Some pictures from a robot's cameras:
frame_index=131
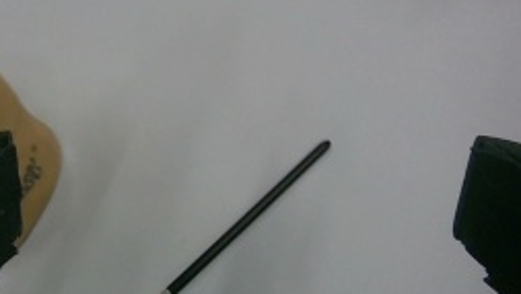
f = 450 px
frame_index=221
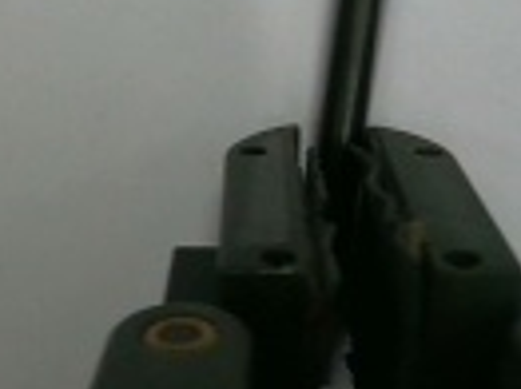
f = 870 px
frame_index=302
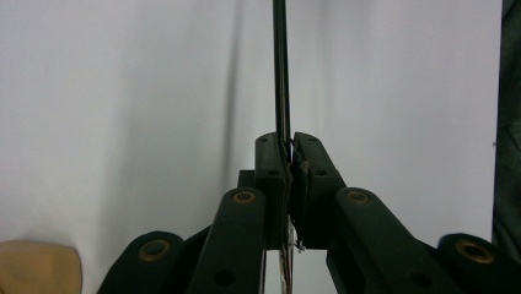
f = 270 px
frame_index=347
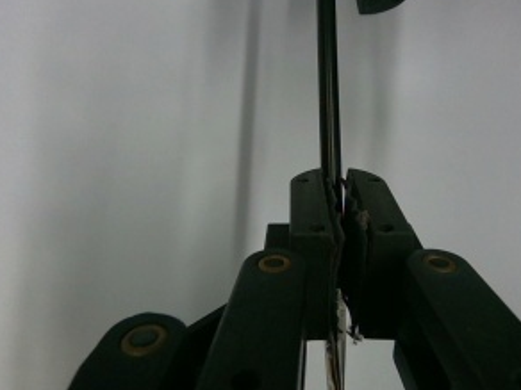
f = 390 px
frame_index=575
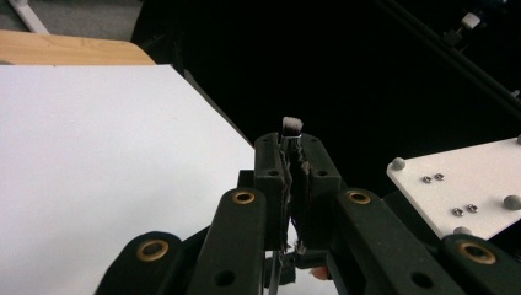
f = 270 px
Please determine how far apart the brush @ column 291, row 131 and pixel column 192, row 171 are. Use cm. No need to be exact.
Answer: roughly 27 centimeters
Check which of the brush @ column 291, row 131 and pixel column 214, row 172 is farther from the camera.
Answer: pixel column 214, row 172
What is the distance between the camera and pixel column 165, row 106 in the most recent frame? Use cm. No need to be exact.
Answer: roughly 41 centimeters
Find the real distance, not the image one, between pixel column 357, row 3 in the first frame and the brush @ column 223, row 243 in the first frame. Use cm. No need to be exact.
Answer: roughly 18 centimeters
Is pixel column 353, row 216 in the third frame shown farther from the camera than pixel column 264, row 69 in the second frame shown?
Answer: no
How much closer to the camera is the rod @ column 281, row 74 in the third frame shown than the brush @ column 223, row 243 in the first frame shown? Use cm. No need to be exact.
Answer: 13 centimeters
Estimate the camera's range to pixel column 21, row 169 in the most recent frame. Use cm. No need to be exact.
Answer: roughly 24 centimeters
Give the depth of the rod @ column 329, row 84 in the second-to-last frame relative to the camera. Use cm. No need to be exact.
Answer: roughly 9 centimeters
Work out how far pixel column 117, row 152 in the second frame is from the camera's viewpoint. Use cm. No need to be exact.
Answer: roughly 11 centimeters
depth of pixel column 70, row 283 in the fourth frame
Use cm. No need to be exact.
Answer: roughly 19 centimeters
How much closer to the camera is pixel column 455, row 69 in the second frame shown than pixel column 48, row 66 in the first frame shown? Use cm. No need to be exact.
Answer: 17 centimeters
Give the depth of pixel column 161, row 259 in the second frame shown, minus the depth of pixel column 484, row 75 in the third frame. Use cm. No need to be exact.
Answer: -8 centimeters
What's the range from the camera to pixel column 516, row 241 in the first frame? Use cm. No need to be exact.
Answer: roughly 8 centimeters
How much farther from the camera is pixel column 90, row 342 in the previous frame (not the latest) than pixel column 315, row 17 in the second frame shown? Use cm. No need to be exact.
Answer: 8 centimeters
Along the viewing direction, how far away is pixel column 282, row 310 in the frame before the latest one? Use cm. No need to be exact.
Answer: roughly 6 centimeters
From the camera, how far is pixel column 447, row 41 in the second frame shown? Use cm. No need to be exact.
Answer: roughly 11 centimeters
